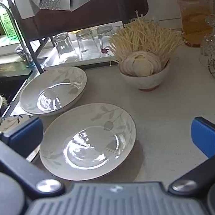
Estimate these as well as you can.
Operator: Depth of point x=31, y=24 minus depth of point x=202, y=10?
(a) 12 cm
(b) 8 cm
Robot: (a)
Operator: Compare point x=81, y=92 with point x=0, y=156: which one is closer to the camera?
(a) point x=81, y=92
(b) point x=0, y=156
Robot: (b)
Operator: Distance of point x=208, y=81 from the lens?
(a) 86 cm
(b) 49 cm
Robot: (b)
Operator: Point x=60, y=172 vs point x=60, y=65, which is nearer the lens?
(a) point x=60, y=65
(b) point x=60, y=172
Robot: (b)
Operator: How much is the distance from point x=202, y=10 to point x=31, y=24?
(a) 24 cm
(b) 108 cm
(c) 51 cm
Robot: (c)
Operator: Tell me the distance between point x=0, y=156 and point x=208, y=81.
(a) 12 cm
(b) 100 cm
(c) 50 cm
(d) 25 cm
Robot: (c)
